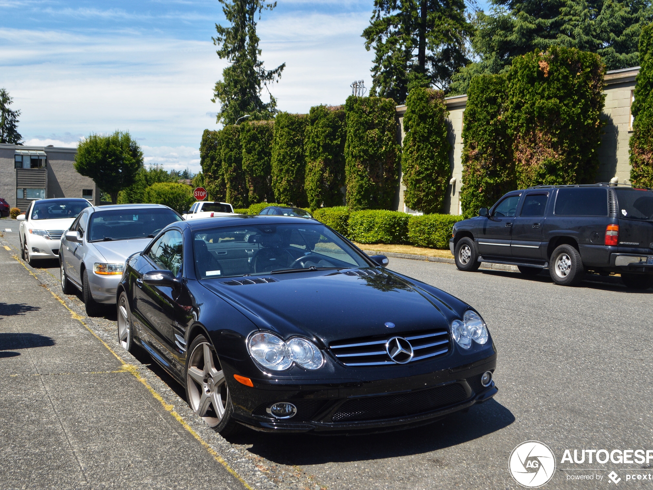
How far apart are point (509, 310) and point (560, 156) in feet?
33.3

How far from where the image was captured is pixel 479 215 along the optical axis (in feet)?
48.1

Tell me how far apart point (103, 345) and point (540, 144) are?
1492 cm

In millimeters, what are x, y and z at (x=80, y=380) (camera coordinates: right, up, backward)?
(-2095, -1151, -5073)

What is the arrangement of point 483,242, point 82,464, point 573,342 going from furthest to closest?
point 483,242
point 573,342
point 82,464

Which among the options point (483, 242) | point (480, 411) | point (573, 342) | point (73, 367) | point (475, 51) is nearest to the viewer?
point (480, 411)

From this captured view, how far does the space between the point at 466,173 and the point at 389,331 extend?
18.0m

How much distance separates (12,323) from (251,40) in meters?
50.6

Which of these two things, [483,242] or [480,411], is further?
[483,242]

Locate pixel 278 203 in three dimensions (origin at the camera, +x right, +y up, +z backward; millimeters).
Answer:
(-2902, 2472, -36043)

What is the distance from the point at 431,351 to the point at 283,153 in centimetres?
3156

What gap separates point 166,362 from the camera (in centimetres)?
483

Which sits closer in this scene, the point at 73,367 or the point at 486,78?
the point at 73,367

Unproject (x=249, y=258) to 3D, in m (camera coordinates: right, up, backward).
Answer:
(-0.63, -0.11, -4.93)

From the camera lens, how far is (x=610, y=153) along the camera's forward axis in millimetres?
17826

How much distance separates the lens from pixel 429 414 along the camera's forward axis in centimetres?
366

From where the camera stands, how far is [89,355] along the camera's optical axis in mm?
5935

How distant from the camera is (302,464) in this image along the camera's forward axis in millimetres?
3568

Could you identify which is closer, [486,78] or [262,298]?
[262,298]

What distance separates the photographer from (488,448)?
3.77m

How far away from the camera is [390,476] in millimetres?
3377

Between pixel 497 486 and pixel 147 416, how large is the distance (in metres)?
2.40

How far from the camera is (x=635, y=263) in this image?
11036mm
